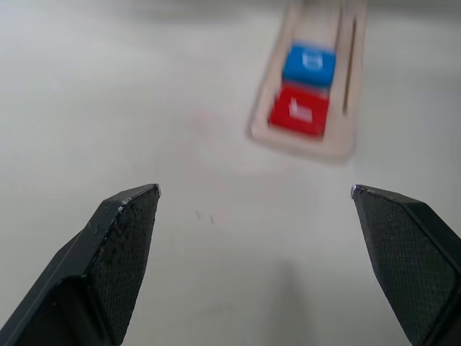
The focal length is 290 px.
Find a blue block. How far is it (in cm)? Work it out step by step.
Pixel: (310, 65)
Edge pixels: (286, 60), (334, 70)
Size in pixels = sqrt((334 - 286)^2 + (70 - 60)^2) = 49 px
Physical size: about 3.3 cm
Depth = focal length * physical size / size in pixels = 290 * 3.3 / 49 = 19.5 cm
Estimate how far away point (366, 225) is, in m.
0.092
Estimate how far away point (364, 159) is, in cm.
16.7
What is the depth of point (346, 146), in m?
0.171
